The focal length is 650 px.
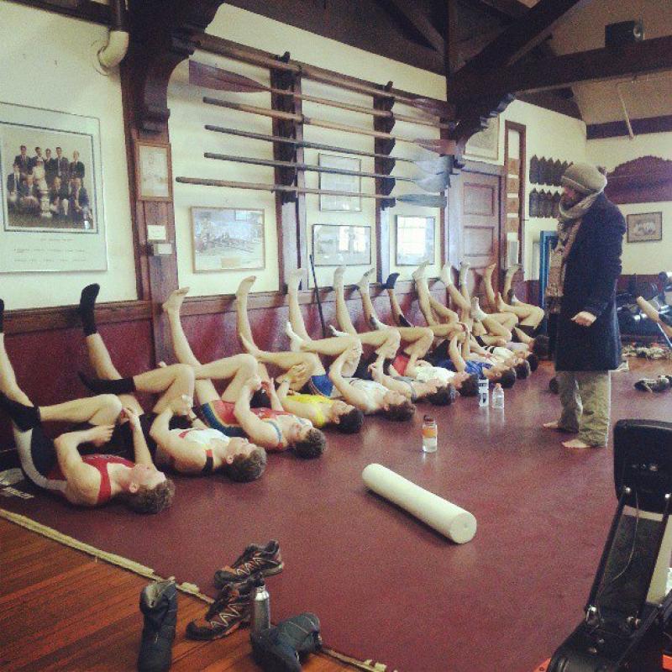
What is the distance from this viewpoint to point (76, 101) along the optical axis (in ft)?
13.9

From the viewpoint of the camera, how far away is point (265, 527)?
3.02m

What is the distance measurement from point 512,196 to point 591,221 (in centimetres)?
522

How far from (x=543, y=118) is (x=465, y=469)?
7191 millimetres

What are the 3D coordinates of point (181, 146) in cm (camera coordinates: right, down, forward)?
(-117, -143, 489)

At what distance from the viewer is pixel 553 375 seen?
21.7ft

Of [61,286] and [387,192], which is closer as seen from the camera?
[61,286]

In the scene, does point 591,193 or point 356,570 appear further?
point 591,193

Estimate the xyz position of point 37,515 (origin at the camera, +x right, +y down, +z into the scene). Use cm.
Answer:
(-147, 88, 319)

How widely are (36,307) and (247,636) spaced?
2.75 meters

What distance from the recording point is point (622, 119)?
9.88 m

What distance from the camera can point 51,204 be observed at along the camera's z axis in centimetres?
412

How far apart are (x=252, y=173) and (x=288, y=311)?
121 cm

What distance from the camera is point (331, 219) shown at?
616 cm

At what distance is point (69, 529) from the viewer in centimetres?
301

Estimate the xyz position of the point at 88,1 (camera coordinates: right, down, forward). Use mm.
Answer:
(-1613, -2183, 4219)

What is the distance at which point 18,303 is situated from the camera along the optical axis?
398 cm

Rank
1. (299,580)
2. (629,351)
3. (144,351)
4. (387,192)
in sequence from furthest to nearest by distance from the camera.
(629,351) > (387,192) > (144,351) > (299,580)

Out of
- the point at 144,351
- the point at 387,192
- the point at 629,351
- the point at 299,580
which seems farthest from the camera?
the point at 629,351

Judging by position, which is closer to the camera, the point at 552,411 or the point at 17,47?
the point at 17,47

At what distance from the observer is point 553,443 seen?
4.29 meters

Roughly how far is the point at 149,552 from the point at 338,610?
0.93 m

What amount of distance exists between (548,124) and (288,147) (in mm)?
5502
